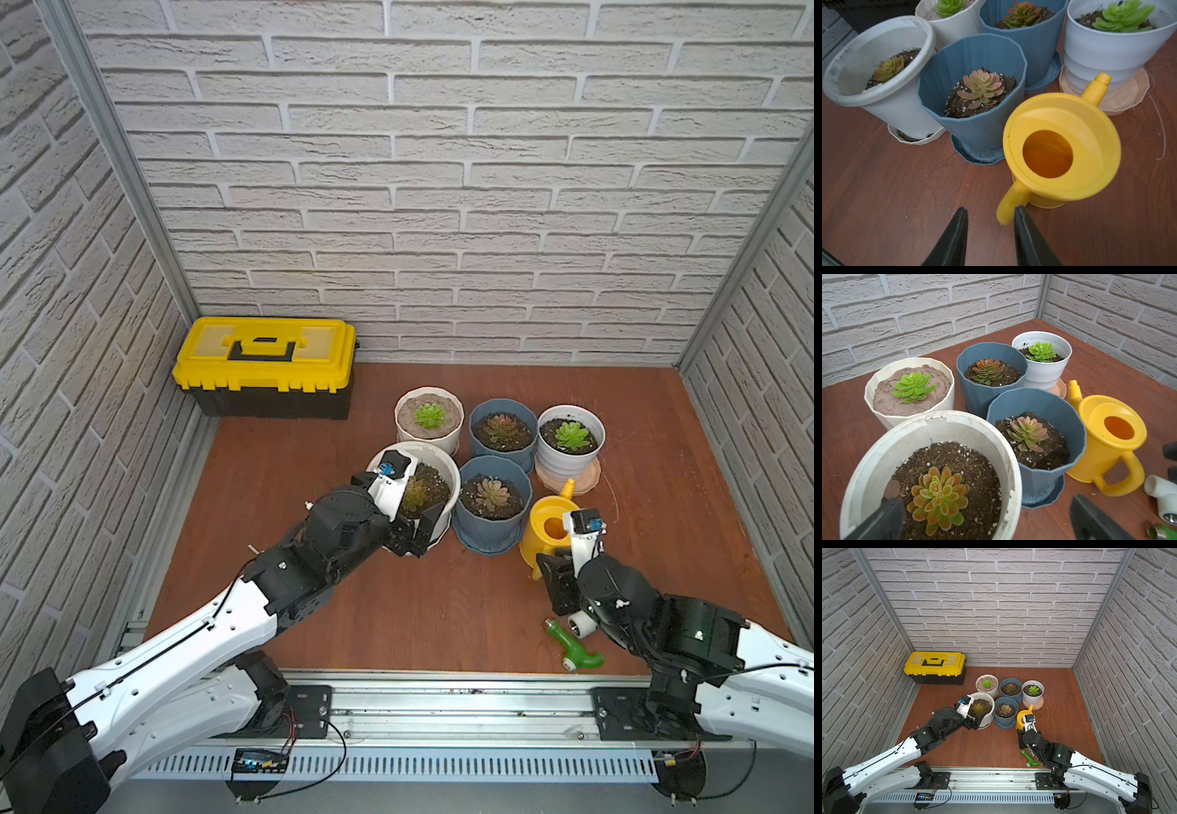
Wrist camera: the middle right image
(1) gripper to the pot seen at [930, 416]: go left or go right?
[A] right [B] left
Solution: B
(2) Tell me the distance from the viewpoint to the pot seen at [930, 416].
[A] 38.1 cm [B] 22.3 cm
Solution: B
